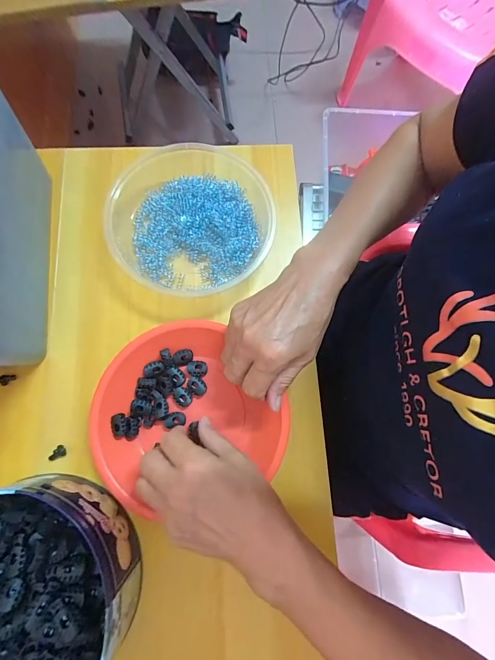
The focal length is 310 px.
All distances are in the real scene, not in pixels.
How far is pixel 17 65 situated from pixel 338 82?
3.316 feet

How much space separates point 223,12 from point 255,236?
1.018m

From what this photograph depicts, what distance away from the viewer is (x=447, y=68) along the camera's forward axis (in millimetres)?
743

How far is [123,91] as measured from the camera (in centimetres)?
112.0

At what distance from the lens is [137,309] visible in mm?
360

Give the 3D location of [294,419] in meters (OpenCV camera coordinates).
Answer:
(0.052, 0.099, 0.345)

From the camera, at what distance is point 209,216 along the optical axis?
374mm

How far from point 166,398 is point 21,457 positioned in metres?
0.158

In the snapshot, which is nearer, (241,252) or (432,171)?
(432,171)

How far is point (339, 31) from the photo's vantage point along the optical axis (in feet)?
3.433

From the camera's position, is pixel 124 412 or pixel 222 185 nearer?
pixel 124 412

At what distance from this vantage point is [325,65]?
1088 mm

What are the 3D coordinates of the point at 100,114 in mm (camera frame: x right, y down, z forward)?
(-566, -831, 1198)

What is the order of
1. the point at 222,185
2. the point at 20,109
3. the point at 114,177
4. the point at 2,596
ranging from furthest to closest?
the point at 20,109 → the point at 114,177 → the point at 222,185 → the point at 2,596

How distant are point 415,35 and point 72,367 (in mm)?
1040

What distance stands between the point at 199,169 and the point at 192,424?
0.306m

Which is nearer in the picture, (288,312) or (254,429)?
(288,312)

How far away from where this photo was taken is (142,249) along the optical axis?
372 mm

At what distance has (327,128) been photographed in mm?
667

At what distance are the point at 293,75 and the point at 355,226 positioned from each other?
3.590 feet

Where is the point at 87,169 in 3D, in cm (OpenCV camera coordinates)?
(-21.7, -21.9, 42.4)

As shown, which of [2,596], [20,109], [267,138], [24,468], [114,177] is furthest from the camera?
[267,138]

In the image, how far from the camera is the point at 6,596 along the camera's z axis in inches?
9.87
